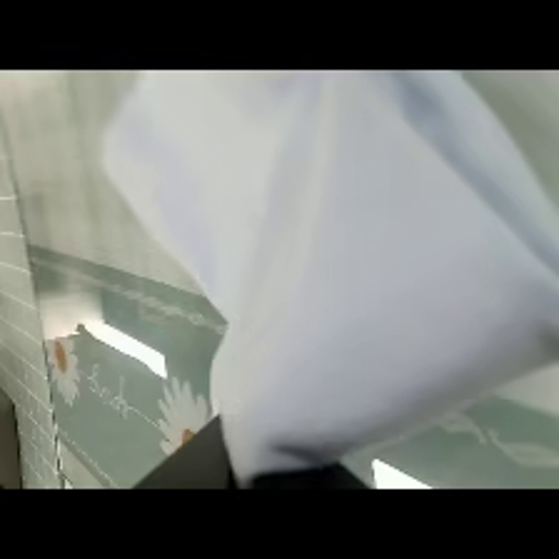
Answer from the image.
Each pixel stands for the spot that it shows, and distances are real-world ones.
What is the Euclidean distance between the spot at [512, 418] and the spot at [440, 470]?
2 in
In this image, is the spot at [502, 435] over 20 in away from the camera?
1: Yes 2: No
2
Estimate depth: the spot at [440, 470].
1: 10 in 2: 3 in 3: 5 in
1
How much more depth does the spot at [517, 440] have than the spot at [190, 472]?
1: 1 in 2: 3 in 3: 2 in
2
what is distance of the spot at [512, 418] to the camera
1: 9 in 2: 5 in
1
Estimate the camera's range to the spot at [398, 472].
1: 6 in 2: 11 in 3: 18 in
2
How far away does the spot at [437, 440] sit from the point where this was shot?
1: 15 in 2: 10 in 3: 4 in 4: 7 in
2
